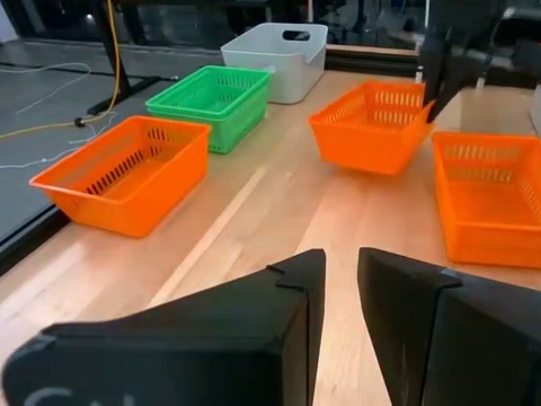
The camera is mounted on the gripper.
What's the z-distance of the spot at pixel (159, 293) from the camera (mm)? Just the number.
334
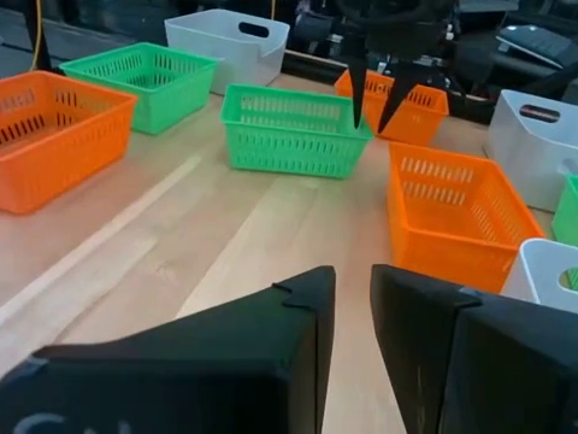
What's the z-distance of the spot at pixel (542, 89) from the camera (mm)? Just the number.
631
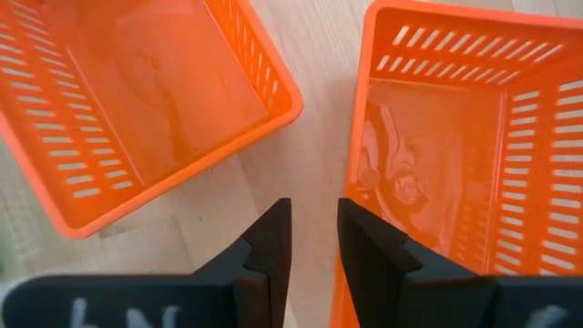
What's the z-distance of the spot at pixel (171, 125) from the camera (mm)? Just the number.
171
